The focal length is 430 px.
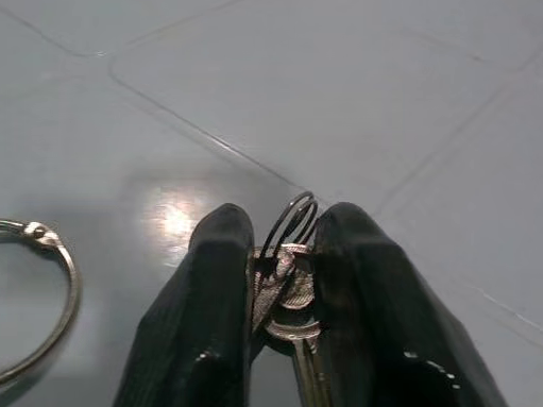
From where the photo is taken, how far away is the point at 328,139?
0.143 metres

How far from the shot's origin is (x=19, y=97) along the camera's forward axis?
0.132m

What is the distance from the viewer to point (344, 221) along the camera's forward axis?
9.2 centimetres

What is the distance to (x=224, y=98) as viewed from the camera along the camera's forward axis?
5.84 inches

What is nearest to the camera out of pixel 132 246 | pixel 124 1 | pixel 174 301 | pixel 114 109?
pixel 174 301

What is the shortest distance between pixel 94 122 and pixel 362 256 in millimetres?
95

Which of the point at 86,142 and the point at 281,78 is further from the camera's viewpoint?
the point at 281,78

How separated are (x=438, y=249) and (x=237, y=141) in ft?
0.214

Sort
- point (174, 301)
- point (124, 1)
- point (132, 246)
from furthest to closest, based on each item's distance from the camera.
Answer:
1. point (124, 1)
2. point (132, 246)
3. point (174, 301)

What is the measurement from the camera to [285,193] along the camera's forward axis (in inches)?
4.84

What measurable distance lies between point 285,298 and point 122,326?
1.52 inches

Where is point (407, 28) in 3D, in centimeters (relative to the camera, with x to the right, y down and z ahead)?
(6.0, -7.8, 19.8)

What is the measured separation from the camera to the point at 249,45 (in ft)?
0.560

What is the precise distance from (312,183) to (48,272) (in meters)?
0.073

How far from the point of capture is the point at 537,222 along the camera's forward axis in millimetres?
134

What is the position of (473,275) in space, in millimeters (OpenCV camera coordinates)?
(52, 19, 117)

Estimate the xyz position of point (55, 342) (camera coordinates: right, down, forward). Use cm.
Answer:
(-4.6, 2.9, 9.0)

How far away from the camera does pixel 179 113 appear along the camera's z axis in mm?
140

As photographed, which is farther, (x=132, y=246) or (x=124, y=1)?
(x=124, y=1)

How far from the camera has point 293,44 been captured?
17.6 cm

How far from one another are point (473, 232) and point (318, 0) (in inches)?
5.14

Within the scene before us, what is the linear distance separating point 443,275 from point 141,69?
0.117m

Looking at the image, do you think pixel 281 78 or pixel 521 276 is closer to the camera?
pixel 521 276
